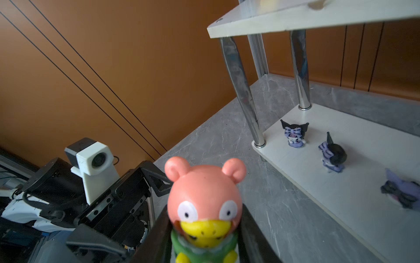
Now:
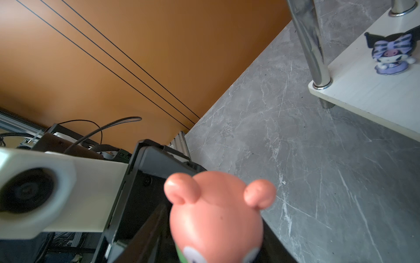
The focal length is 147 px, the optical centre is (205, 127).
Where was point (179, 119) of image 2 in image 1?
[146, 150]
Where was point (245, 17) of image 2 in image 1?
[216, 77]
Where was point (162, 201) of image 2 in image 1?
moved
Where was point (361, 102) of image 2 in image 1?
[279, 163]
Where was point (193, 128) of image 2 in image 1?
[158, 160]
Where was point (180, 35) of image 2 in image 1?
[160, 79]
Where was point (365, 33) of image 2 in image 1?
[280, 120]
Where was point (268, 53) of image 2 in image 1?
[230, 107]
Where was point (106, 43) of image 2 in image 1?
[88, 71]
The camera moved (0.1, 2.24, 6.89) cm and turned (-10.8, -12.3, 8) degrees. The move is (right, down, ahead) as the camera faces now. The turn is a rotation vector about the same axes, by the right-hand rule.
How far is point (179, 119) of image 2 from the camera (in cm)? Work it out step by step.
Same point in image 1: (146, 150)
Lens distortion: small
With the camera's turn undone = (146, 150) rotated by (10.8, 12.3, -8) degrees = (182, 127)
Shift in y = 127 - 119 = 8 px, too small to triangulate
Estimated depth ≈ 66.1 cm
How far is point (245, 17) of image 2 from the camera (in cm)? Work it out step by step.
Same point in image 1: (216, 77)
Lens distortion: small, but non-square pixels can throw off triangulation
Estimated depth ≈ 53.9 cm
